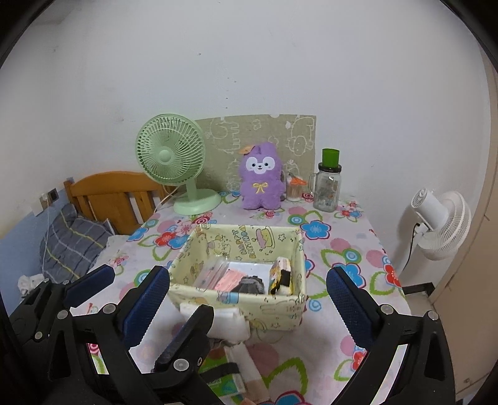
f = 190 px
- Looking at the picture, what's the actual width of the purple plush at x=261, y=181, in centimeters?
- 13.0 centimeters
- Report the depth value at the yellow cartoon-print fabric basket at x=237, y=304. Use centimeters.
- 22.7 centimeters
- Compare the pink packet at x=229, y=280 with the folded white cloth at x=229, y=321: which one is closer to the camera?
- The folded white cloth
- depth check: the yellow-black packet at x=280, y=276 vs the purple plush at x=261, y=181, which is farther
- The purple plush
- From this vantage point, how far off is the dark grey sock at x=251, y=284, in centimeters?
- 29.8 centimeters
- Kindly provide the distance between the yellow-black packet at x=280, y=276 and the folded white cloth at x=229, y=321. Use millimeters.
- 113 millimeters
